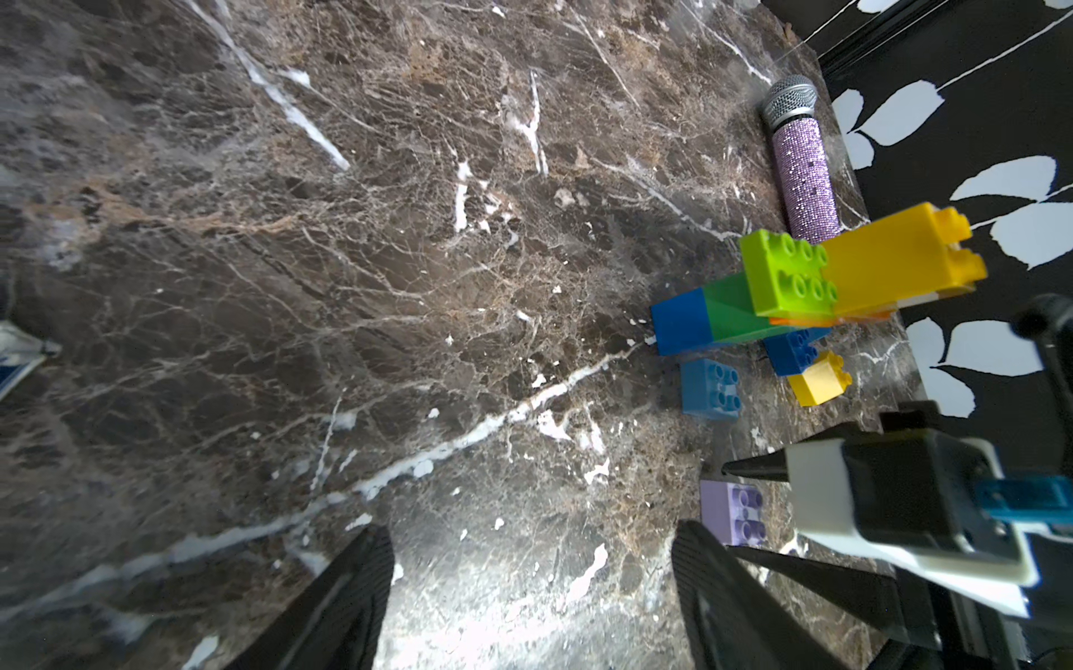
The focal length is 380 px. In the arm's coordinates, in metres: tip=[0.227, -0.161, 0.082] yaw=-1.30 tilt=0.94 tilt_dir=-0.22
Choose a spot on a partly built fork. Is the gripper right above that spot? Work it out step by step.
Partly built fork: at (725, 320)
Going straight down, the gripper lands at: (433, 508)
Error right in the image: about 0.140 m
Error up in the image: about 0.085 m
Image right, in the arm's axes = (cos(yaw), sin(yaw)) = (cos(-1.30), sin(-1.30)) = (0.267, -0.964)
Image up, in the arm's axes = (-sin(yaw), cos(yaw)) = (0.964, 0.267)
Move = error right * image right + error up * image up = 0.140 * (0.267, -0.964) + 0.085 * (0.964, 0.267) = (0.119, -0.112) m
Target = tip + move = (0.227, -0.161) + (0.119, -0.112) = (0.346, -0.273) m
Distance to move = sqrt(0.119^2 + (-0.112)^2) = 0.163 m
Lined up (within 0.02 m)? 0.163 >= 0.02, so no
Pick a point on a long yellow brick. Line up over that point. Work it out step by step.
Long yellow brick: at (893, 260)
Going straight down, the gripper lands at: (433, 508)
Error right in the image: about 0.140 m
Error up in the image: about 0.087 m
Image right, in the arm's axes = (cos(yaw), sin(yaw)) = (cos(-1.30), sin(-1.30)) = (0.267, -0.964)
Image up, in the arm's axes = (-sin(yaw), cos(yaw)) = (0.964, 0.267)
Move = error right * image right + error up * image up = 0.140 * (0.267, -0.964) + 0.087 * (0.964, 0.267) = (0.121, -0.112) m
Target = tip + move = (0.227, -0.161) + (0.121, -0.112) = (0.348, -0.273) m
Distance to move = sqrt(0.121^2 + (-0.112)^2) = 0.165 m
Lined up before moving (within 0.02 m)? 0.165 >= 0.02, so no
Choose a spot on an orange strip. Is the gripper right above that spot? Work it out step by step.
Orange strip: at (812, 317)
Going straight down, the gripper lands at: (433, 508)
Error right in the image: about 0.133 m
Error up in the image: about 0.072 m
Image right, in the arm's axes = (cos(yaw), sin(yaw)) = (cos(-1.30), sin(-1.30)) = (0.267, -0.964)
Image up, in the arm's axes = (-sin(yaw), cos(yaw)) = (0.964, 0.267)
Move = error right * image right + error up * image up = 0.133 * (0.267, -0.964) + 0.072 * (0.964, 0.267) = (0.105, -0.109) m
Target = tip + move = (0.227, -0.161) + (0.105, -0.109) = (0.332, -0.270) m
Distance to move = sqrt(0.105^2 + (-0.109)^2) = 0.151 m
Lined up (within 0.02 m)? 0.151 >= 0.02, so no
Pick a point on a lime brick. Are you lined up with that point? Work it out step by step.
Lime brick: at (784, 272)
Going straight down, the gripper lands at: (433, 508)
Error right in the image: about 0.104 m
Error up in the image: about 0.083 m
Image right, in the arm's axes = (cos(yaw), sin(yaw)) = (cos(-1.30), sin(-1.30)) = (0.267, -0.964)
Image up, in the arm's axes = (-sin(yaw), cos(yaw)) = (0.964, 0.267)
Move = error right * image right + error up * image up = 0.104 * (0.267, -0.964) + 0.083 * (0.964, 0.267) = (0.108, -0.078) m
Target = tip + move = (0.227, -0.161) + (0.108, -0.078) = (0.335, -0.239) m
Distance to move = sqrt(0.108^2 + (-0.078)^2) = 0.133 m
Lined up (within 0.02 m)? 0.133 >= 0.02, so no
